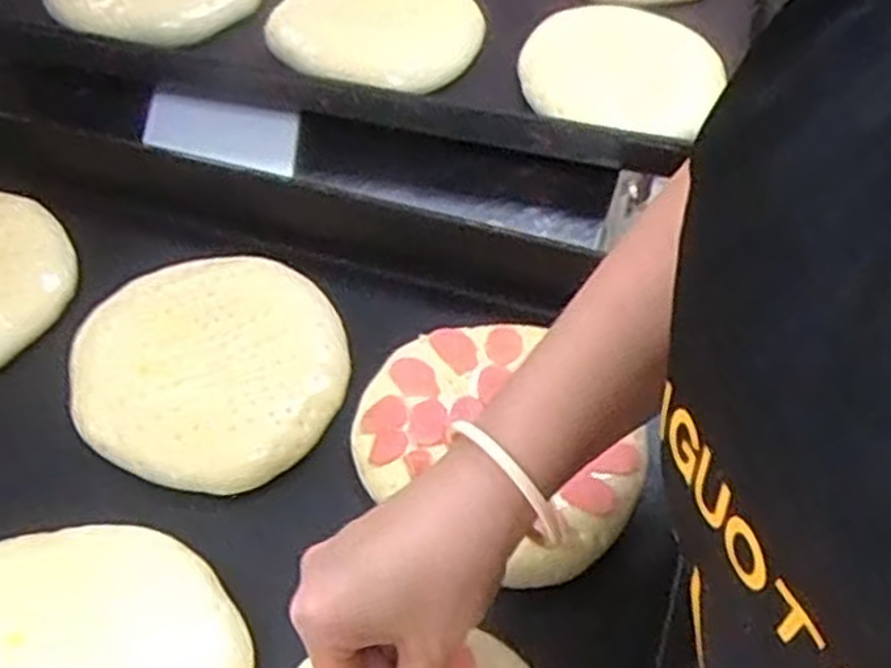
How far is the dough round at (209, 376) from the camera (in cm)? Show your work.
Edges: (67, 376), (351, 376)
Actual size ≈ 15.5 cm
Apparent size = 351 − 67 = 284 px
Focal length ≈ 910 px
Depth = focal length × actual size ÷ apparent size = 910 × 15.5 ÷ 284 = 49.7 cm
